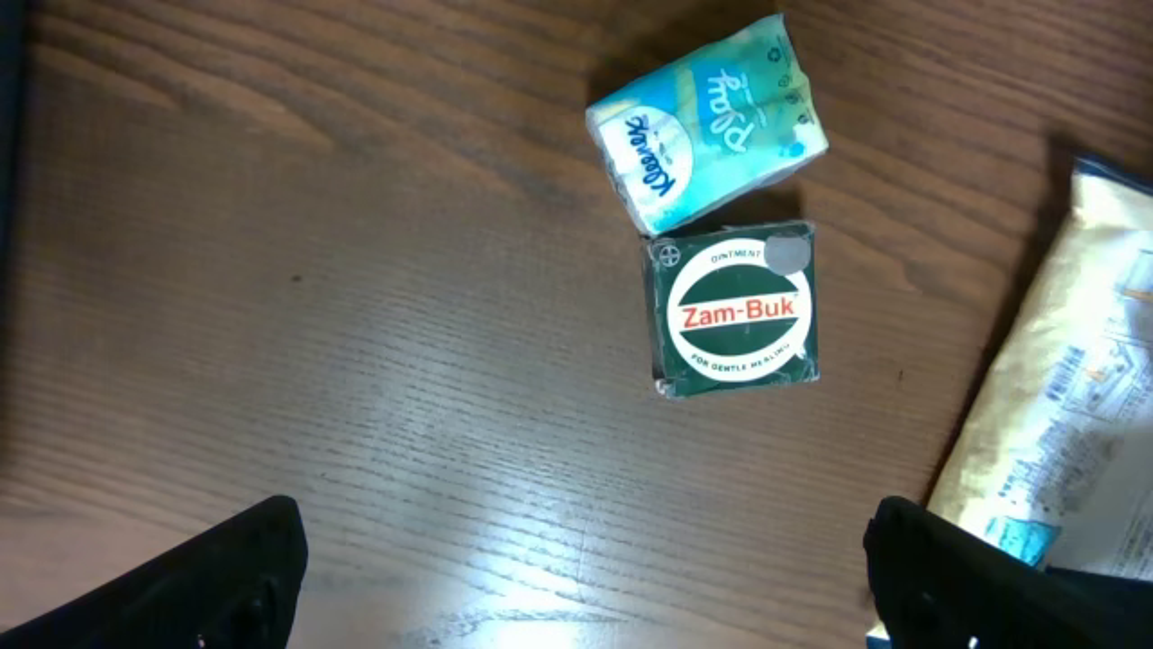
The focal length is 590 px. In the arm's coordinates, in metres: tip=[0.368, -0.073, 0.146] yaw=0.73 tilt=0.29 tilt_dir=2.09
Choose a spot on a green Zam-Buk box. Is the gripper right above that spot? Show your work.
Green Zam-Buk box: at (730, 287)
Where the gripper would land: (555, 342)
Error right in the image ~ 0.065 m
Error up in the image ~ 0.026 m
Image right, in the arm's axes = (cos(yaw), sin(yaw)) = (cos(0.73), sin(0.73)) = (0.745, 0.667)
Image up, in the arm's axes = (-sin(yaw), cos(yaw)) = (-0.667, 0.745)
Move = error right * image right + error up * image up = 0.065 * (0.745, 0.667) + 0.026 * (-0.667, 0.745) = (0.031, 0.063) m
Goal = tip + move = (0.368, -0.073) + (0.031, 0.063) = (0.399, -0.010) m
Length of the move = sqrt(0.031**2 + 0.063**2) = 0.070 m
Lined up (within 0.02 m)? 0.070 >= 0.02, so no
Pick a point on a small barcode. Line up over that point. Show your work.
Small barcode: at (1074, 354)
Where the gripper would land: (555, 342)
Error right in the image ~ 0.225 m
Error up in the image ~ -0.003 m
Image right, in the arm's axes = (cos(yaw), sin(yaw)) = (cos(0.73), sin(0.73)) = (0.745, 0.667)
Image up, in the arm's axes = (-sin(yaw), cos(yaw)) = (-0.667, 0.745)
Move = error right * image right + error up * image up = 0.225 * (0.745, 0.667) + (-0.003) * (-0.667, 0.745) = (0.170, 0.148) m
Goal = tip + move = (0.368, -0.073) + (0.170, 0.148) = (0.538, 0.075) m
Length of the move = sqrt(0.170**2 + 0.148**2) = 0.225 m
Lined up to begin with (within 0.02 m)? 0.225 >= 0.02, so no
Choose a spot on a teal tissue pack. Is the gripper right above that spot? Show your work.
Teal tissue pack: at (707, 128)
Where the gripper would land: (555, 342)
Error right in the image ~ 0.050 m
Error up in the image ~ 0.083 m
Image right, in the arm's axes = (cos(yaw), sin(yaw)) = (cos(0.73), sin(0.73)) = (0.745, 0.667)
Image up, in the arm's axes = (-sin(yaw), cos(yaw)) = (-0.667, 0.745)
Move = error right * image right + error up * image up = 0.050 * (0.745, 0.667) + 0.083 * (-0.667, 0.745) = (-0.018, 0.095) m
Goal = tip + move = (0.368, -0.073) + (-0.018, 0.095) = (0.350, 0.022) m
Length of the move = sqrt((-0.018)**2 + 0.095**2) = 0.097 m
Lined up (within 0.02 m)? 0.097 >= 0.02, so no
